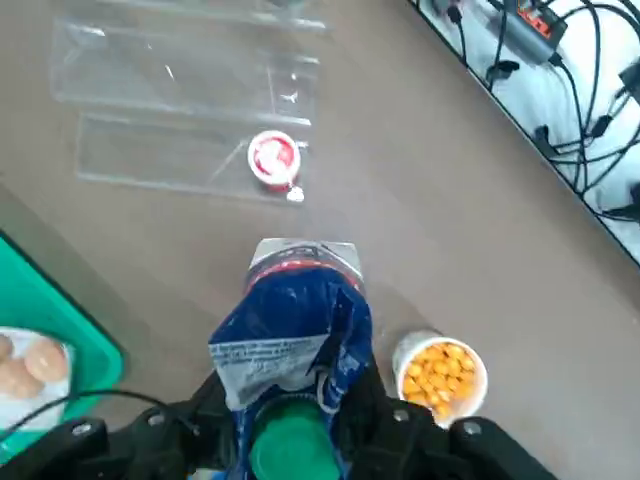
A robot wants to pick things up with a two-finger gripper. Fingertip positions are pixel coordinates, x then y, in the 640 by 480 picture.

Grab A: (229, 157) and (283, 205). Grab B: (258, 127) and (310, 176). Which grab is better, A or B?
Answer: B

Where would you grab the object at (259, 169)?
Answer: [[244, 172], [306, 151]]

